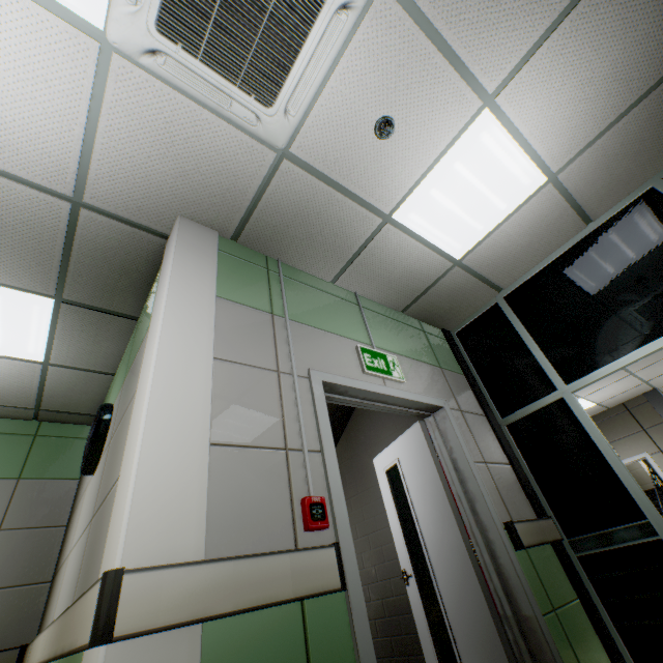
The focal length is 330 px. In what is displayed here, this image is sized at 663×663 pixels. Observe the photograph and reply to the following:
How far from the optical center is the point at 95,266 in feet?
8.55

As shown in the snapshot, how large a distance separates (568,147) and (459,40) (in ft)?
4.27

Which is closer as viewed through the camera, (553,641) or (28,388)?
(553,641)

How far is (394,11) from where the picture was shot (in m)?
1.78

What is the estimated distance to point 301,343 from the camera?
94.7 inches

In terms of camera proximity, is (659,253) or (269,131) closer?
(269,131)

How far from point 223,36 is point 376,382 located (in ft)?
7.65

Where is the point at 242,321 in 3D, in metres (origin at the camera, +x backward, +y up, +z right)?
(-2.18, 0.06, -0.58)

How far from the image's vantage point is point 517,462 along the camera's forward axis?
319 centimetres

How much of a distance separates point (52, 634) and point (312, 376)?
194cm

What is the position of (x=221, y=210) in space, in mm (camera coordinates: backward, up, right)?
(-2447, 891, -814)

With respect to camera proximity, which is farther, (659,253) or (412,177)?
(659,253)

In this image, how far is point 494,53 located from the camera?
2.01 metres

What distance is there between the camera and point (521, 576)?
2.25m

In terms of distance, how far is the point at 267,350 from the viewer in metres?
2.16

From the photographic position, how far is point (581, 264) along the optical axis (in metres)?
3.25

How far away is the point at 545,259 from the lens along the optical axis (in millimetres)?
3516

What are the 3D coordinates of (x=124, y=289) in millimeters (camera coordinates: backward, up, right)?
(-2824, 357, -1761)

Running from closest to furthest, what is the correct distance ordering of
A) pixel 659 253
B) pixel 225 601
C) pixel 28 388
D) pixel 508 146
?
pixel 225 601, pixel 508 146, pixel 659 253, pixel 28 388

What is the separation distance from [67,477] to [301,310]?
3674 mm

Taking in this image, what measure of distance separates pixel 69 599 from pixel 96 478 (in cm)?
74

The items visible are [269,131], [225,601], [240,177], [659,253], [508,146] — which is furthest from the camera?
[659,253]

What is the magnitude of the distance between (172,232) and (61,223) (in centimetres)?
72
